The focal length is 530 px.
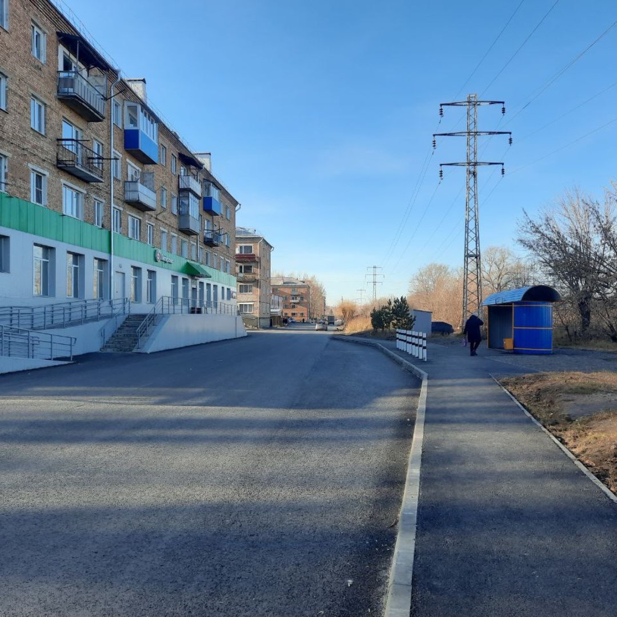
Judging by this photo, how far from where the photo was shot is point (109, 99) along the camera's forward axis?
27.2 metres

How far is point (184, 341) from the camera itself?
28719 millimetres

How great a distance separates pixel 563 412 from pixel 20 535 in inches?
294

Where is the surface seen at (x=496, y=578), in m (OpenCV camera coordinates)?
(1.15, 1.66, 3.24)

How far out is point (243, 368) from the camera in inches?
632

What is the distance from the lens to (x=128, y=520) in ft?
13.9

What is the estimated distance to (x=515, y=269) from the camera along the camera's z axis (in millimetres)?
61906

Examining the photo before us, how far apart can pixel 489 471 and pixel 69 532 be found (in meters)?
3.97

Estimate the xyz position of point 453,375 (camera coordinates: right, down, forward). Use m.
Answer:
(3.74, 1.72, 13.64)

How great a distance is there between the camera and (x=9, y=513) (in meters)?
4.35

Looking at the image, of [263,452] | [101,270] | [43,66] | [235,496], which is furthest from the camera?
[101,270]

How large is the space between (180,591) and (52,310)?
66.6ft

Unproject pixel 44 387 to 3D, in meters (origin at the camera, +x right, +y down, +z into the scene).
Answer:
(-5.94, 1.78, 11.90)

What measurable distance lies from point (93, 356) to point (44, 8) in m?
14.3

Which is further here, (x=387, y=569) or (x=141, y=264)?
(x=141, y=264)

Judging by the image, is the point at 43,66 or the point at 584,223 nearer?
the point at 43,66

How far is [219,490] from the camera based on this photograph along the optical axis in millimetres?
5004

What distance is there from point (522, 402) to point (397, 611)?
7.41 metres

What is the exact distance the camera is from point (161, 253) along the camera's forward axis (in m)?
35.0

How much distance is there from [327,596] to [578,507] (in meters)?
2.47

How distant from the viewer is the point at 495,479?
17.0ft

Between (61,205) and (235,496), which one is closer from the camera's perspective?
(235,496)

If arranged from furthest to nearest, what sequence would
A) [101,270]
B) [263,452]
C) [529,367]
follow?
[101,270] > [529,367] > [263,452]
